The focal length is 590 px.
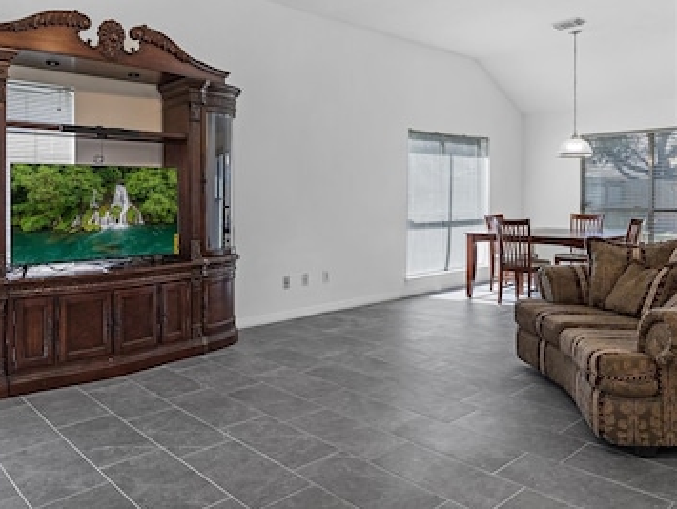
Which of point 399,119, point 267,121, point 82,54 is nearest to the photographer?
point 82,54

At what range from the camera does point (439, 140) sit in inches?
291

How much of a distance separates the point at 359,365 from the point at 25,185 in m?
2.50

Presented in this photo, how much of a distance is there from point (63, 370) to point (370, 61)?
170 inches

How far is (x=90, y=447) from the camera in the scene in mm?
2852

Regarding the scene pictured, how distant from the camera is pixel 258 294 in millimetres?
5327

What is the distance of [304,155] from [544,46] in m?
3.36

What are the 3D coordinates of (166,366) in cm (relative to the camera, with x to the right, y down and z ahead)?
(-120, 77, 413)

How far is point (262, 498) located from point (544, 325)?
6.92 ft

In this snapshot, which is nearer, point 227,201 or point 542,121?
point 227,201

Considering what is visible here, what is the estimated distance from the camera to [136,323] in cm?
402

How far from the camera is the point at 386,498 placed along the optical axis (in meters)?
2.41

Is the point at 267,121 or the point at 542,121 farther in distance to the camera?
the point at 542,121

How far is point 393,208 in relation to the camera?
261 inches

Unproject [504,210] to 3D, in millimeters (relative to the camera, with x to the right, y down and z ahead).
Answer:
(2377, -660, 8477)

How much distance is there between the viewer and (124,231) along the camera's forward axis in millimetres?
4107

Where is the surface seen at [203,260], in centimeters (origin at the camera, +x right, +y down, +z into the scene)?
(-102, 3, 439)

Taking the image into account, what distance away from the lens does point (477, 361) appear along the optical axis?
4310 millimetres

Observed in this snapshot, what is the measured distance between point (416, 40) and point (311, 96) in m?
1.86

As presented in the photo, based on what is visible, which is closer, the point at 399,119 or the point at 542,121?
the point at 399,119

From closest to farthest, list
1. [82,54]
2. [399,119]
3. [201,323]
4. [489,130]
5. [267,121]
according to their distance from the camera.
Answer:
[82,54] < [201,323] < [267,121] < [399,119] < [489,130]

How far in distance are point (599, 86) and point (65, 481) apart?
7248mm

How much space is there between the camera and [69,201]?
3787 millimetres
